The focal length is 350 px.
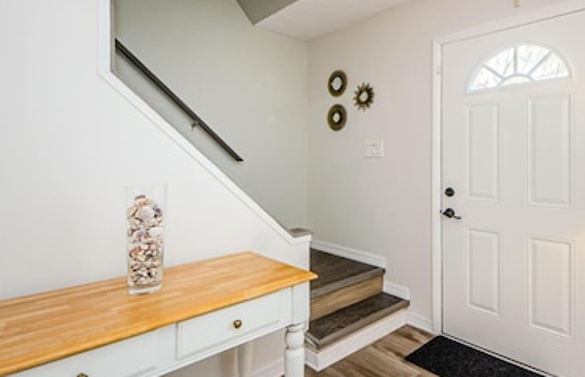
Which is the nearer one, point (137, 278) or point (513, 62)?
point (137, 278)

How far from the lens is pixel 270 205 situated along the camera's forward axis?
3.24 meters

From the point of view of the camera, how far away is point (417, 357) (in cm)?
227

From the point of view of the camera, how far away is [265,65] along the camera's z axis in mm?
3096

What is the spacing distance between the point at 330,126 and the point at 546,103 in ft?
5.58

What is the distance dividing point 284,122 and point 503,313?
7.34ft

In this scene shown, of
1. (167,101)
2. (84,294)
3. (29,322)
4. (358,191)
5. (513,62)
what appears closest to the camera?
(29,322)

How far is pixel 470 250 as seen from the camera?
230cm

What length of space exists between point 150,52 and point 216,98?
0.59m

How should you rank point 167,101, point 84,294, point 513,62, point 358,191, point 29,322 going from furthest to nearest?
point 358,191
point 167,101
point 513,62
point 84,294
point 29,322

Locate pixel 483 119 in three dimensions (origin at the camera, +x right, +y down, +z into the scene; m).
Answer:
(1.22, -0.45, 2.14)

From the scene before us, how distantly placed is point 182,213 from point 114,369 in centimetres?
72

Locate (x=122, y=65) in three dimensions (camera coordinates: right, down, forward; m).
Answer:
(-1.09, -0.81, 2.26)

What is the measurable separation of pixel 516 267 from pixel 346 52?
2070 millimetres

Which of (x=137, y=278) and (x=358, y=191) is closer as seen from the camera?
(x=137, y=278)

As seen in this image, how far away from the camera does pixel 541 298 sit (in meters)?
2.02

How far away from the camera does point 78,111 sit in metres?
1.39

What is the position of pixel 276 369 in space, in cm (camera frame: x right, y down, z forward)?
(-8, 101, 213)

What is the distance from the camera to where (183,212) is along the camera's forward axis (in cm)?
168

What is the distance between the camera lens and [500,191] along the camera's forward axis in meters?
2.12

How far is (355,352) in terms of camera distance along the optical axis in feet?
7.73

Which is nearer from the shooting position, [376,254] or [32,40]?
[32,40]

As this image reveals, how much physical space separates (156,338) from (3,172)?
800 mm
